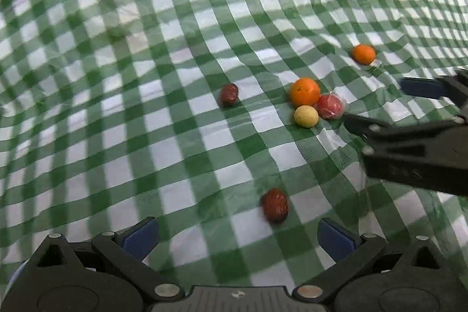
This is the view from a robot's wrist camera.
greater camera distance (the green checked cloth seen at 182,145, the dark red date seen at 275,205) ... the green checked cloth
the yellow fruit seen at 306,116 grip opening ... 3 centimetres
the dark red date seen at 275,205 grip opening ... 3 centimetres
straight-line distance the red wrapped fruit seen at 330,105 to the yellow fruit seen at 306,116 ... 4 centimetres
